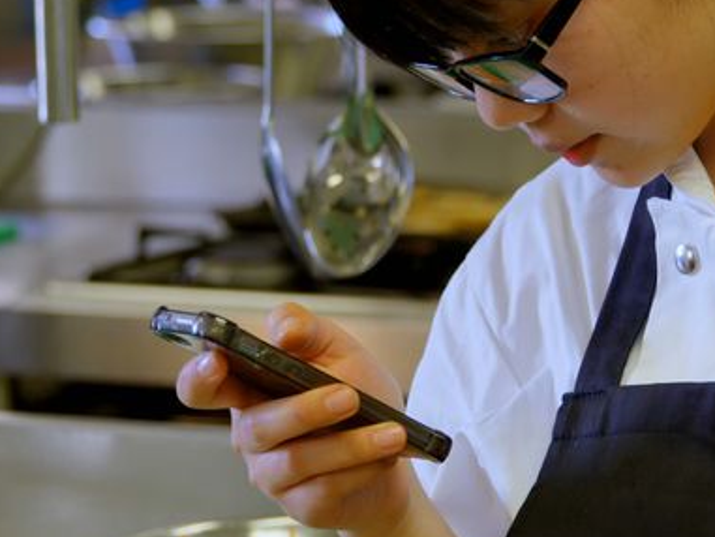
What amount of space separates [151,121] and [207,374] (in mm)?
1914

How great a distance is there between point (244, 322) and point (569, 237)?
1152 mm

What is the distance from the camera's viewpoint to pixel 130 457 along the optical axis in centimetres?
190

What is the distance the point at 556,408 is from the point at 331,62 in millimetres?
2759

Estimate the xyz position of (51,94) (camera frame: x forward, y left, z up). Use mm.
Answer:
(1578, 196, 112)

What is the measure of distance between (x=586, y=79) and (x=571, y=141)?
1.4 inches

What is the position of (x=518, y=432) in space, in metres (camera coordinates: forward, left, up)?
(1.25, -0.08, -0.09)

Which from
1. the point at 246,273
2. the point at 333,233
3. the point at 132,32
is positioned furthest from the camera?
the point at 132,32

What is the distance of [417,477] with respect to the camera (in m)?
1.30

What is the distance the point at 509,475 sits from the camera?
4.12 ft

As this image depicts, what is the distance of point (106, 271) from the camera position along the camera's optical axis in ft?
8.33

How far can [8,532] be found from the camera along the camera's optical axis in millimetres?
1942

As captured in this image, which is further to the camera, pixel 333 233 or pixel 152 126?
pixel 152 126

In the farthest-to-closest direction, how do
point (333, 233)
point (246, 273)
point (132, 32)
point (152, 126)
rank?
point (132, 32)
point (152, 126)
point (246, 273)
point (333, 233)

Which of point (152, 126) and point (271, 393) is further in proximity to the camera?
point (152, 126)

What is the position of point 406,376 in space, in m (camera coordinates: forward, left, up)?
(2.28, -0.05, -0.10)

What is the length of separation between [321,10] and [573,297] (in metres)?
2.48

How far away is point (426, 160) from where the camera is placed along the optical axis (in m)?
2.87

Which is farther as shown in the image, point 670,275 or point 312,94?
point 312,94

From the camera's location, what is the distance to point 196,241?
2.70 meters

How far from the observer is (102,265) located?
8.66 ft

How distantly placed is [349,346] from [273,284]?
49.8 inches

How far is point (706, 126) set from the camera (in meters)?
1.18
